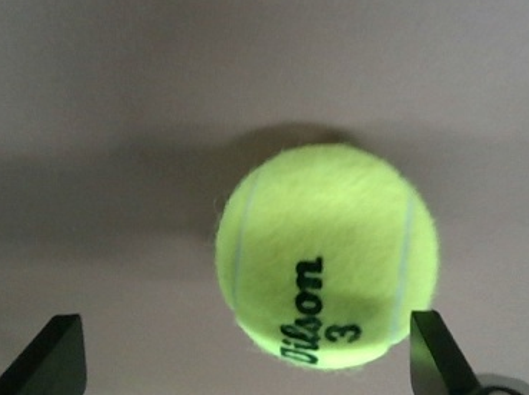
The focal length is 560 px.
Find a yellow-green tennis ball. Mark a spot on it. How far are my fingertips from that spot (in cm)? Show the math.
Where the fingertips would meet: pixel (248, 324), depth ≈ 16.4 cm
Yellow-green tennis ball: pixel (327, 235), depth ≈ 15.1 cm
Ahead = object depth - fingertip depth = 15.1 - 16.4 = -1.3 cm
Right of the fingertips ≈ 2.2 cm
Down from the fingertips ≈ -2.9 cm
Straight-line distance = √(ahead² + right² + down²) = √((-1.3)² + 2.2² + (-2.9)²) = 3.9 cm
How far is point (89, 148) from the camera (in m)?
0.188
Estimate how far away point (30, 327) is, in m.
0.226
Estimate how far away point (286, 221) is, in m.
0.152
